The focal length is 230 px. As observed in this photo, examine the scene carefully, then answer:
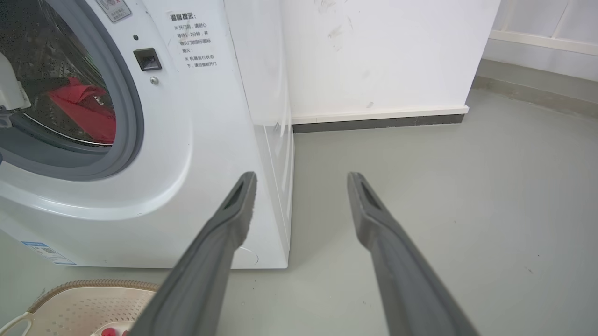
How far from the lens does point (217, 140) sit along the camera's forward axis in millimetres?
285

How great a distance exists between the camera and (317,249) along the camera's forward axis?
0.573m

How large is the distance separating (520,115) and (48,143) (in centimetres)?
149.2

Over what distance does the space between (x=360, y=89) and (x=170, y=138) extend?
2.368ft

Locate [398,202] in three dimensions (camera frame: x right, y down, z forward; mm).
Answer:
(290, 107, 656)

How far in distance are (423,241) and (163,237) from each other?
58.5cm

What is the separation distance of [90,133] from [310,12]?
0.660 metres

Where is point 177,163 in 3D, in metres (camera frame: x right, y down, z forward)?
(-0.176, -0.002, 0.334)

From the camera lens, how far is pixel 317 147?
0.898 meters

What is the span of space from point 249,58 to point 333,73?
0.612 m

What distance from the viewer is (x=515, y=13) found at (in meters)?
1.005

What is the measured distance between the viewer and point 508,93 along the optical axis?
1.038 meters

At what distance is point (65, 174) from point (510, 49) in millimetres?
1747

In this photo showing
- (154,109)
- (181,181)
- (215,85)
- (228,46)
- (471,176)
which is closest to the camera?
(228,46)

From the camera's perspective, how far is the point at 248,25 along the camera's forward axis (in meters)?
0.277

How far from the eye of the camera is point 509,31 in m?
1.060

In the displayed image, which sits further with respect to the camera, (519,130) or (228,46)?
(519,130)

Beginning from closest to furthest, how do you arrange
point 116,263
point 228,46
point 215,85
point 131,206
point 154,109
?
point 228,46
point 215,85
point 154,109
point 131,206
point 116,263

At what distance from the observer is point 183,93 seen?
245mm

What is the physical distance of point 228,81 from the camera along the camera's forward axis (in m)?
0.236

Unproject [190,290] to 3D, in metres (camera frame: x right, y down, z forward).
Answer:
(-0.029, 0.034, 0.061)

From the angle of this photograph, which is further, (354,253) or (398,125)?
(398,125)

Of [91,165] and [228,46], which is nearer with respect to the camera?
[228,46]
